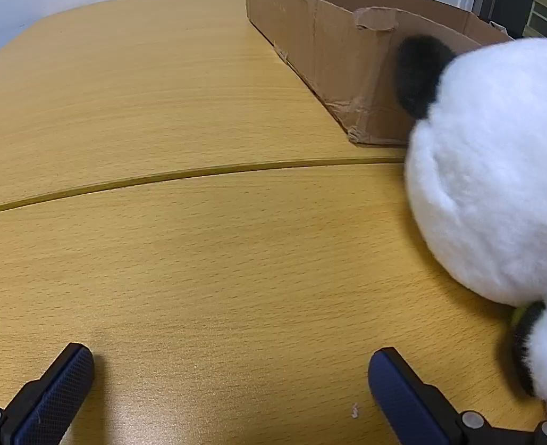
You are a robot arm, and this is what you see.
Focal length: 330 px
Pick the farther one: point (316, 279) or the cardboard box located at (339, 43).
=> the cardboard box located at (339, 43)
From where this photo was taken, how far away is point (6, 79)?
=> 28.2 cm
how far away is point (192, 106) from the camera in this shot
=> 21.9 cm
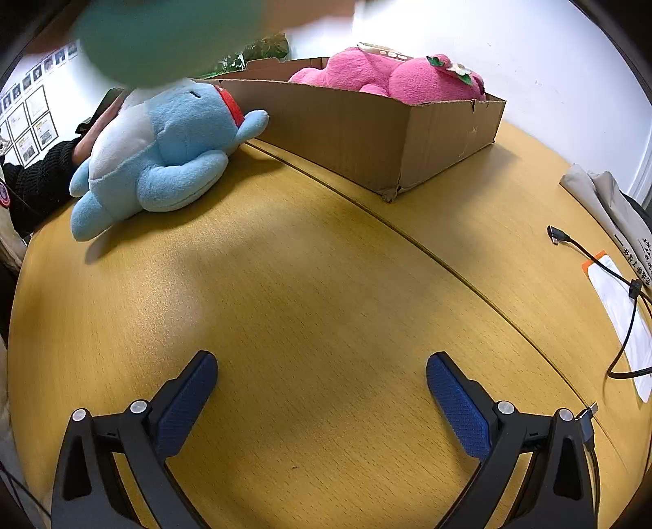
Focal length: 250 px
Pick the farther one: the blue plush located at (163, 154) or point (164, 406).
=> the blue plush located at (163, 154)
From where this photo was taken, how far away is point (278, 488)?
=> 7.8 cm
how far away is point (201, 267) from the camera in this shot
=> 15.2 cm
